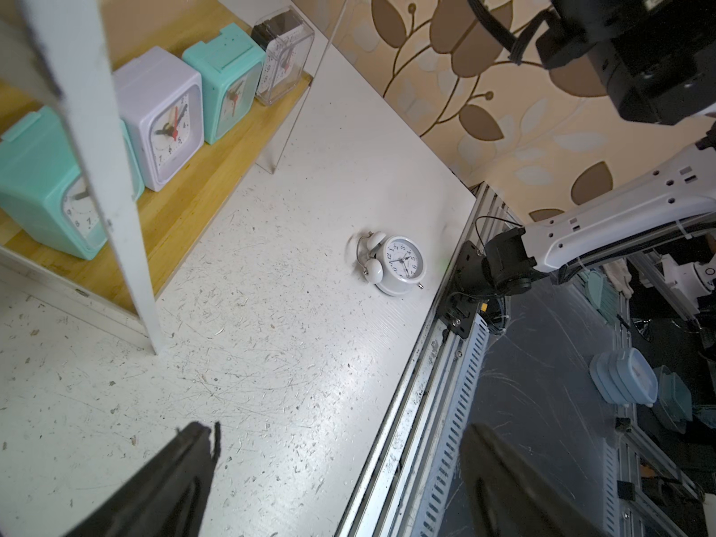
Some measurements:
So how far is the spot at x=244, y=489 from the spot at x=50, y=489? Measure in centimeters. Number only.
16.1
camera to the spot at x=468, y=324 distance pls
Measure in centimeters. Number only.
54.6
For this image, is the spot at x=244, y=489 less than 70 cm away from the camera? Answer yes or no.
Yes.
